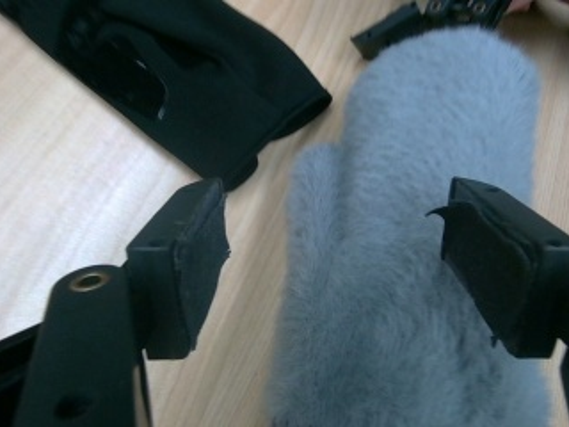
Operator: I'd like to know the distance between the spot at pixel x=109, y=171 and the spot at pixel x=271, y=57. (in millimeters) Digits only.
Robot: 103
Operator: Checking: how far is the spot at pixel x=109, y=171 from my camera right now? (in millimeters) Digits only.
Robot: 188
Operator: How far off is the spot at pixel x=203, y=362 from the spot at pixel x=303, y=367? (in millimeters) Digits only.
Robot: 43
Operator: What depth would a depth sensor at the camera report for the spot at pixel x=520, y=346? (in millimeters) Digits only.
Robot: 74
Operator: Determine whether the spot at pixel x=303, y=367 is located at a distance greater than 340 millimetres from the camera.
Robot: no
